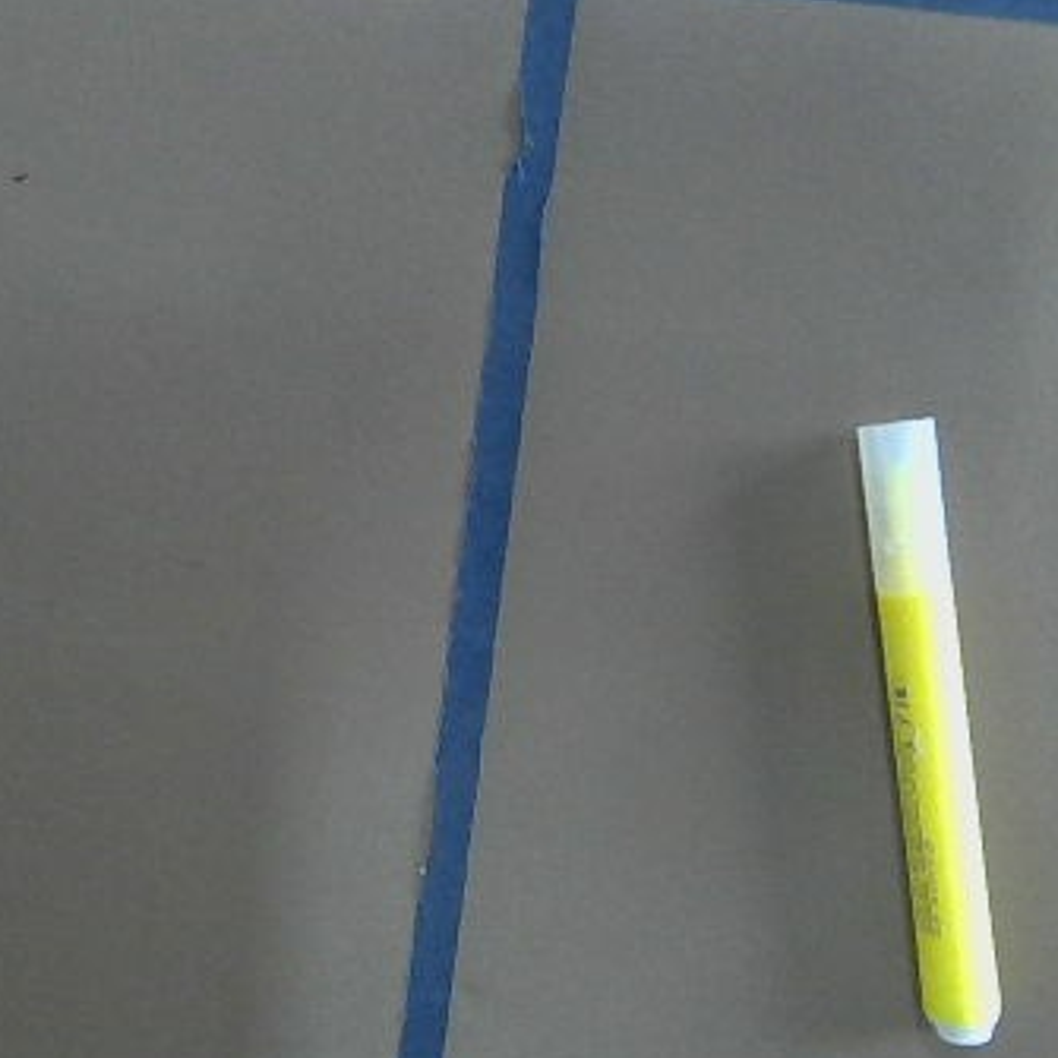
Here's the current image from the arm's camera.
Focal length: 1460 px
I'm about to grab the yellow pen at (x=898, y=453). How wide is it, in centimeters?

1.6cm

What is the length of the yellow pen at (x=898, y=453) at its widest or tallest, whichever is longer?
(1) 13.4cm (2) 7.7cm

(1) 13.4cm

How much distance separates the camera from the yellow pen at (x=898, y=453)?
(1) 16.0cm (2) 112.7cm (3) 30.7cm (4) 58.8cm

(3) 30.7cm

